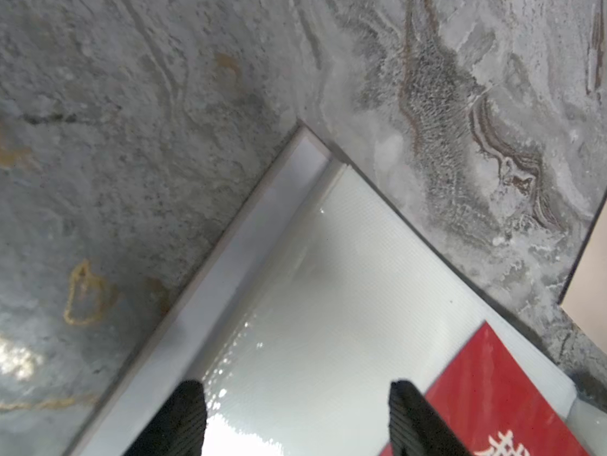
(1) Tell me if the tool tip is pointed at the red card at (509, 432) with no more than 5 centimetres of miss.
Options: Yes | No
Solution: No
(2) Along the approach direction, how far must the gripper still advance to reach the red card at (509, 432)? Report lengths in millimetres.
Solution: 32 millimetres
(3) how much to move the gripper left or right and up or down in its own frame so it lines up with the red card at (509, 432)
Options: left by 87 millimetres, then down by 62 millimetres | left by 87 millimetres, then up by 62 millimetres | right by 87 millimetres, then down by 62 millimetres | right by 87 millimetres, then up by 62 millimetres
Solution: right by 87 millimetres, then down by 62 millimetres
